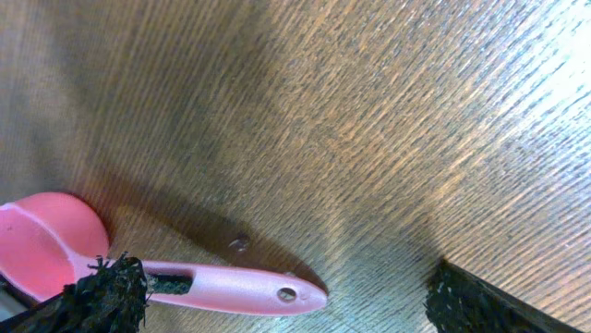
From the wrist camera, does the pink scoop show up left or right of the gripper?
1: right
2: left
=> 2
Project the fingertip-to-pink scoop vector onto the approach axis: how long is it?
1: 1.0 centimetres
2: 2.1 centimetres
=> 2
